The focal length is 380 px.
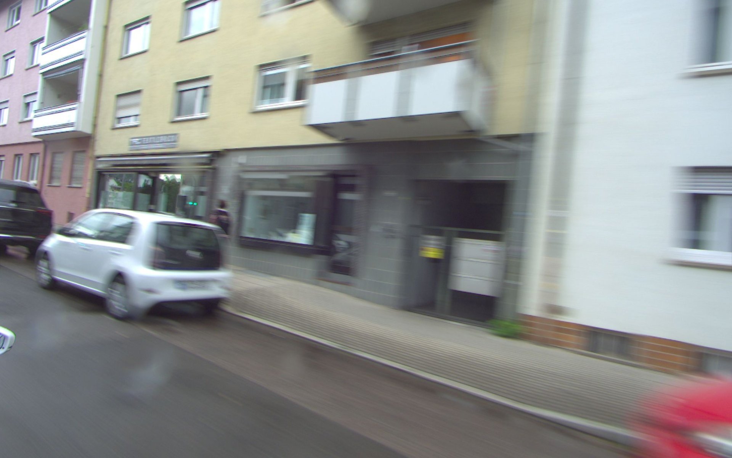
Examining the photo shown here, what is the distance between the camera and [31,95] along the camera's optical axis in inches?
776

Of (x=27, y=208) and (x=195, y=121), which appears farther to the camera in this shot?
(x=195, y=121)

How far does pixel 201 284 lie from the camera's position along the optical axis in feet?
18.3

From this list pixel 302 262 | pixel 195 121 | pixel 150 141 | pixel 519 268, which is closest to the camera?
pixel 519 268

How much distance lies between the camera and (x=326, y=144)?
926 centimetres

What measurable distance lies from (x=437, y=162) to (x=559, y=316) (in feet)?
12.0

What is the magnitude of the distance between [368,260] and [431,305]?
7.61ft

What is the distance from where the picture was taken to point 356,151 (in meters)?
8.82

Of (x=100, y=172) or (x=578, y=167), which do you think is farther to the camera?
(x=100, y=172)

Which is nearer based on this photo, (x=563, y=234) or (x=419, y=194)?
(x=563, y=234)

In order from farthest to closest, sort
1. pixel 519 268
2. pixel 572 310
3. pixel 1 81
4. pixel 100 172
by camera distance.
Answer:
pixel 1 81 > pixel 100 172 > pixel 519 268 > pixel 572 310

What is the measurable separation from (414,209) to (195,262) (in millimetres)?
4916

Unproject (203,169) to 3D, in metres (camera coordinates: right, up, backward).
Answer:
(-4.96, 2.04, -11.38)

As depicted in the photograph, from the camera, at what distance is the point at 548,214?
6.59 metres

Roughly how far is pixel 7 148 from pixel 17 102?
2.59 m

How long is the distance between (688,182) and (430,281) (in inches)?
220

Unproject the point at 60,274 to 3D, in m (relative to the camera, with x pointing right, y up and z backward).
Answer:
(-4.89, -0.54, -5.99)

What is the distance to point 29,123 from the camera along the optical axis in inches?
758

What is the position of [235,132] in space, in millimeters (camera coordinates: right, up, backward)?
(-3851, 3010, -10997)

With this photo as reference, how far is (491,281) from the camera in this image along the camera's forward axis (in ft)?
24.1

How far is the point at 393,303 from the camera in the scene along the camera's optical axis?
8.07m

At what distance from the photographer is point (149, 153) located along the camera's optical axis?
13.4m

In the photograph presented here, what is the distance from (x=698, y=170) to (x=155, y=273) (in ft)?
26.3
